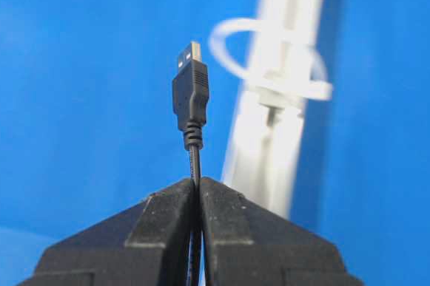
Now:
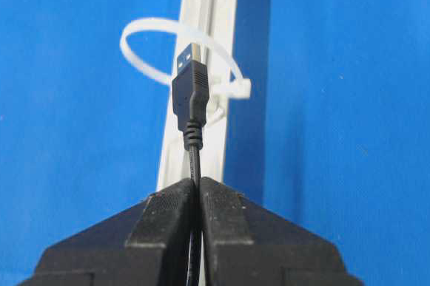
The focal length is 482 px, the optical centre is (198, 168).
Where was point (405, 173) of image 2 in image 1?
out of view
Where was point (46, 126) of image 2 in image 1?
[119, 110]
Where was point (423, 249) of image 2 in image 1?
out of view
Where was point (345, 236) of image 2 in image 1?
[401, 240]
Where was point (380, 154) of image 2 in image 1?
out of view
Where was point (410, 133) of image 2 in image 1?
out of view
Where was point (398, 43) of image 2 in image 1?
out of view
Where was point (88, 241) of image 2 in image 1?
on the gripper
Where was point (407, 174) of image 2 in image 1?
out of view
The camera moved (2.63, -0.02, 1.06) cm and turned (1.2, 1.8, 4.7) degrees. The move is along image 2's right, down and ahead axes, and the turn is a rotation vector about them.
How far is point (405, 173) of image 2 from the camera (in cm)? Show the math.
In image 1: out of view, so can't triangulate
Depth ≈ 25.2 cm
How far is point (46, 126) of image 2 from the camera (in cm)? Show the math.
In image 1: (119, 110)
Lens distortion: small
Corrected for the turn = (119, 110) rotated by (-1.2, -1.8, -4.7) degrees = (99, 127)
Disparity in x = 99 − 46 = 53 px
Pixels from centre = 99 − 198 = -99 px
Depth = (focal length × move right − pixels from centre × move ahead) / disparity = (482 × 2.63 − (-99) × 1.06) / 53 = (1267.66 − (-104.94)) / 53 = 1372.6 / 53 = 25.9 cm
